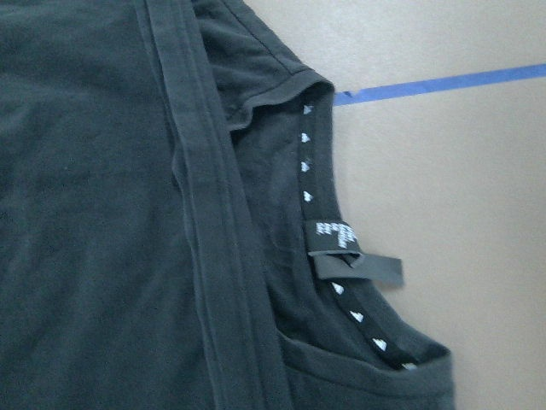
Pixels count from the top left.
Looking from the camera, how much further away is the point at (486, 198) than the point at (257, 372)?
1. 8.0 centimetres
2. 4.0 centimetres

2

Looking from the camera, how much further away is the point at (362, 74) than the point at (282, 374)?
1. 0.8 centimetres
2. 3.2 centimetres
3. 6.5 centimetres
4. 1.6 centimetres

3

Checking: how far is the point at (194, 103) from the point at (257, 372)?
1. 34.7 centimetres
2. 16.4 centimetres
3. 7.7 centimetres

2

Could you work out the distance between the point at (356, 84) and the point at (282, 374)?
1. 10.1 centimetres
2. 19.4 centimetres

2

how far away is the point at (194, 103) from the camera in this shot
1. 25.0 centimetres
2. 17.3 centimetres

1

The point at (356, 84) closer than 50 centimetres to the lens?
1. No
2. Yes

2

